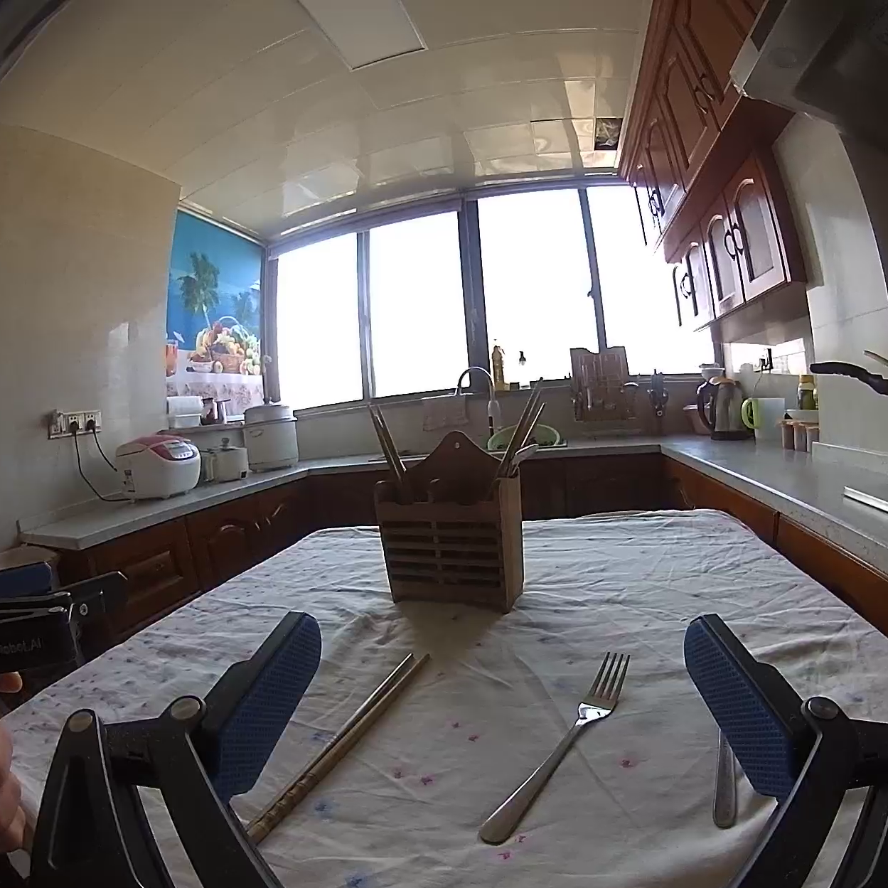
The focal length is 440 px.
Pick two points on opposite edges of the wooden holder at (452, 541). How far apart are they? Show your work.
Actual span ≈ 19.2 cm
Edge pixels: (447, 602), (451, 432)
Span in the image = √((451 − 447)² + (602 − 432)²) = 170 px
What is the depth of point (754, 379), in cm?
170.5
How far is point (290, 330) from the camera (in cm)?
244.6
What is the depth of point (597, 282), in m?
2.145
